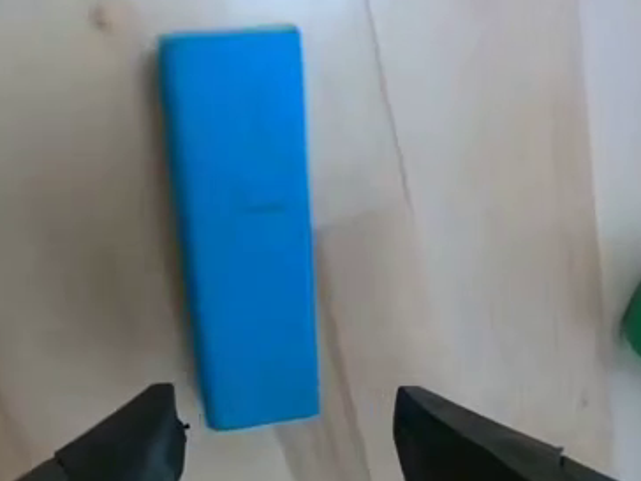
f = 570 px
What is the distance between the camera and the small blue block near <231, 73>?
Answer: Roughly 0.101m from the viewpoint.
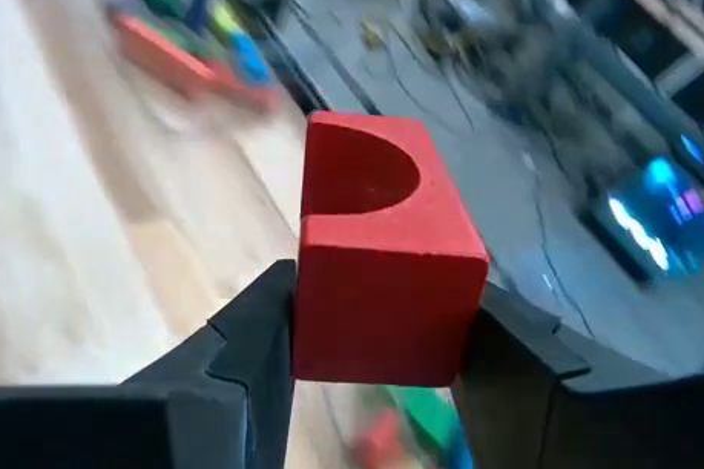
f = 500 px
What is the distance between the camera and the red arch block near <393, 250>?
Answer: Roughly 0.077m from the viewpoint.
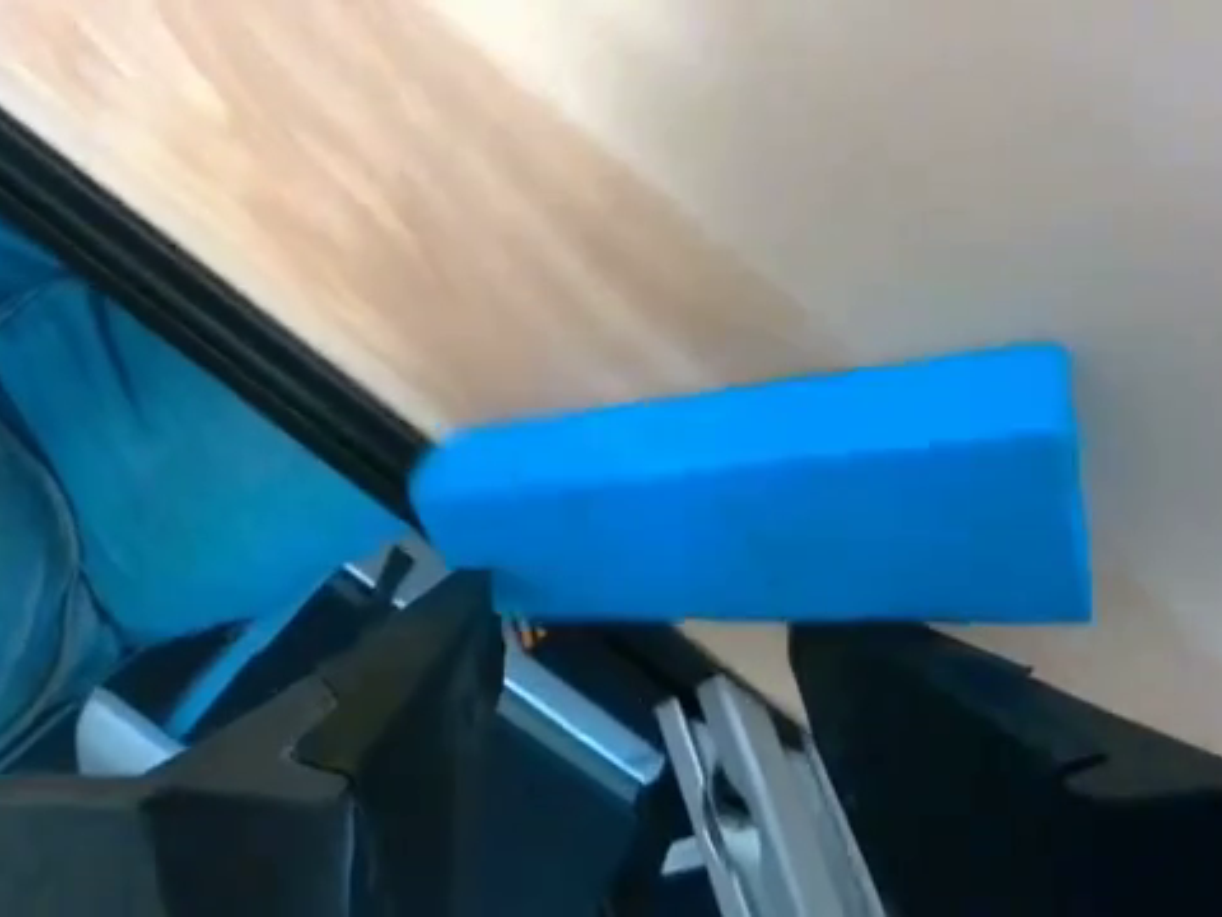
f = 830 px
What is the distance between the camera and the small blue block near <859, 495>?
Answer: Roughly 0.079m from the viewpoint.
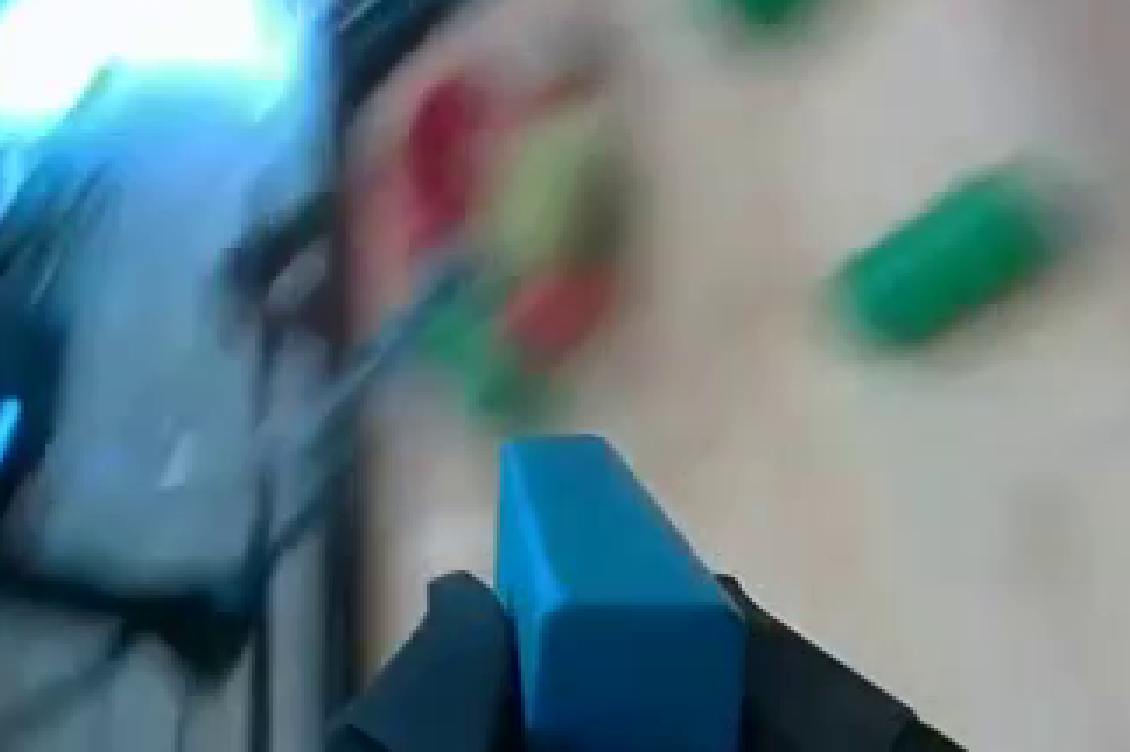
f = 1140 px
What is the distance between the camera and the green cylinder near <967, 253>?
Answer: Roughly 0.312m from the viewpoint.
